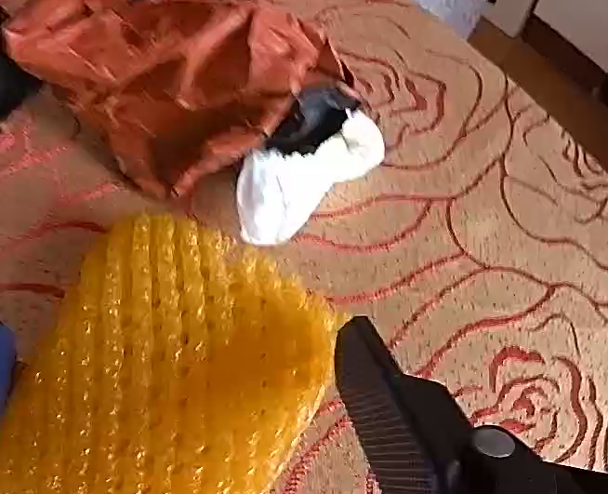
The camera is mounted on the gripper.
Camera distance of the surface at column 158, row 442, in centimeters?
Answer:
around 10.5 centimeters
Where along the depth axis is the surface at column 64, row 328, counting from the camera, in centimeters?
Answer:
around 11.3 centimeters
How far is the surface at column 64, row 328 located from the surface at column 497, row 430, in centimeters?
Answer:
around 8.7 centimeters
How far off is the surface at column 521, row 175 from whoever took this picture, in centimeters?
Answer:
around 21.5 centimeters
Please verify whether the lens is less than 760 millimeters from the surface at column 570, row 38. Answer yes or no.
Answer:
no
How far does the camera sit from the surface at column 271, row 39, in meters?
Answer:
around 0.110 meters
